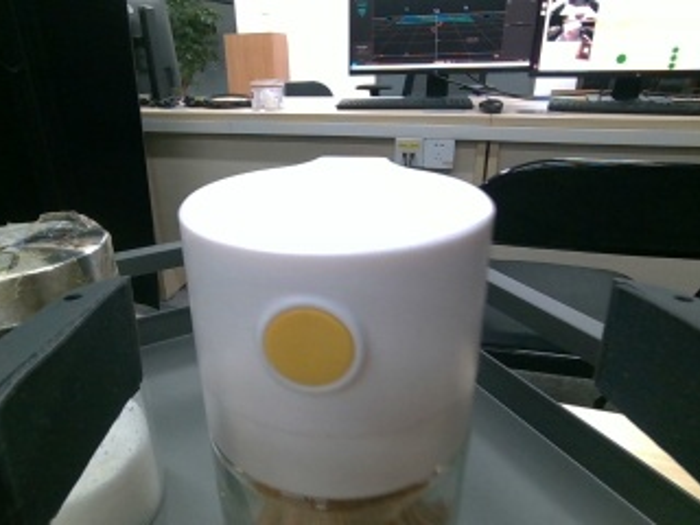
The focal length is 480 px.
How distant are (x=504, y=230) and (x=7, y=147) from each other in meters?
1.364

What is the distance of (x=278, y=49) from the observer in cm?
371.6

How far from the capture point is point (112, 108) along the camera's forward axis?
1.341 meters

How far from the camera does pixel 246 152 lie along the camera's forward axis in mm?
1632

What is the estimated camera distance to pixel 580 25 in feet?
4.908

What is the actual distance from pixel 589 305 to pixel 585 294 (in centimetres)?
4.9

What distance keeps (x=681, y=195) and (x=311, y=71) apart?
11.196 ft

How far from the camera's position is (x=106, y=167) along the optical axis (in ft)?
4.546

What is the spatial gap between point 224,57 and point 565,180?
3.915 meters

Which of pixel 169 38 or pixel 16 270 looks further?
pixel 169 38

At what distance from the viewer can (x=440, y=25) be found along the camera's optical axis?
5.339 feet

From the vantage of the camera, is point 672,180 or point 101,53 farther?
point 101,53

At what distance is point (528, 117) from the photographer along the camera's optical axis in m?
1.409

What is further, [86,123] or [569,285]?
[86,123]

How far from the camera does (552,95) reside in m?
1.726

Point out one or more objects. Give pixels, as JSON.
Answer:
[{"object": "white-capped jar", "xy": [335, 337]}]

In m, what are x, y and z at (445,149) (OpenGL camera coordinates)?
(0.293, 0.349, -1.495)

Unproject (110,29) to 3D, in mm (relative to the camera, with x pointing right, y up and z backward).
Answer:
(-662, 644, -1271)
